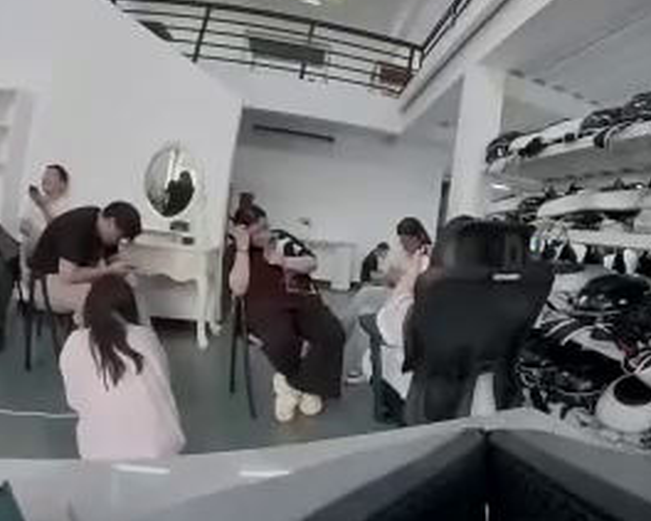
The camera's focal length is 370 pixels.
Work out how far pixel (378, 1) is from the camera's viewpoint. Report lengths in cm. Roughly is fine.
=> Roughly 728 cm
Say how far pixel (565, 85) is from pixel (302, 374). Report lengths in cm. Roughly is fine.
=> Roughly 330 cm
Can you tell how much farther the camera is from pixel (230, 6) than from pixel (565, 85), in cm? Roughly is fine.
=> Roughly 206 cm
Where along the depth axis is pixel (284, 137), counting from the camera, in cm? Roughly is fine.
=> Roughly 576 cm
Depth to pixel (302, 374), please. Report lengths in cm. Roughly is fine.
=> Roughly 206 cm
